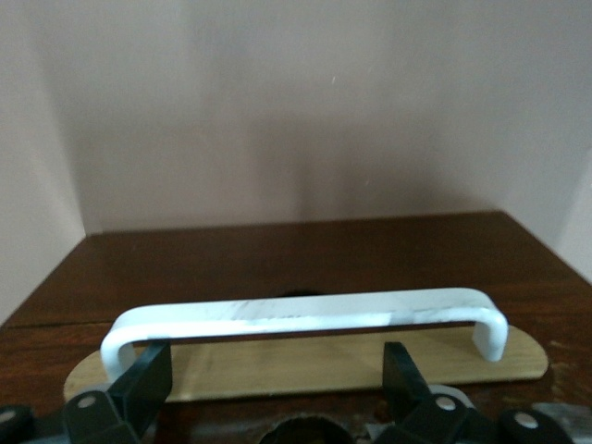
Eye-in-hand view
farther item, the drawer at (305, 362) vs the white U-shaped handle at (305, 315):
drawer
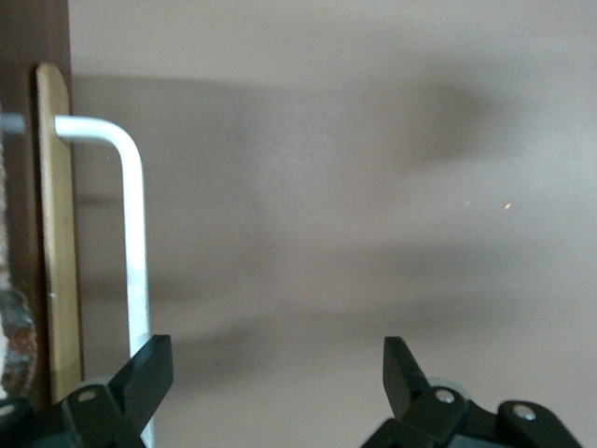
farther item, the surface at (36, 395) vs the surface at (91, 330):
surface at (91, 330)
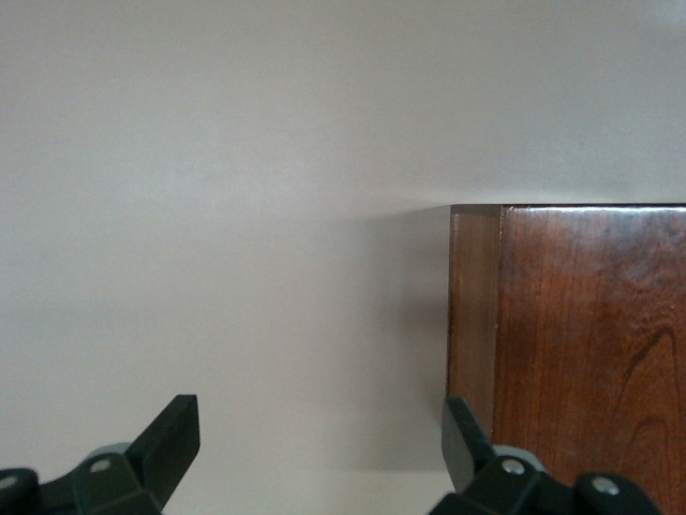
farther item, the surface at (641, 347) vs the surface at (23, 176):
surface at (23, 176)
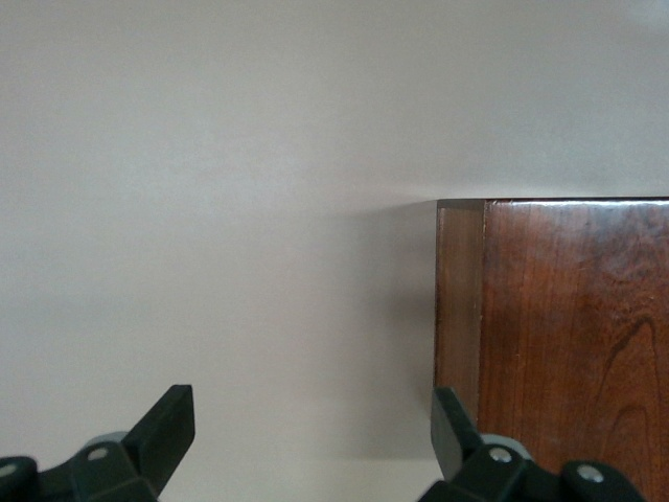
farther item, the surface at (315, 95) vs the box at (566, 334):
surface at (315, 95)
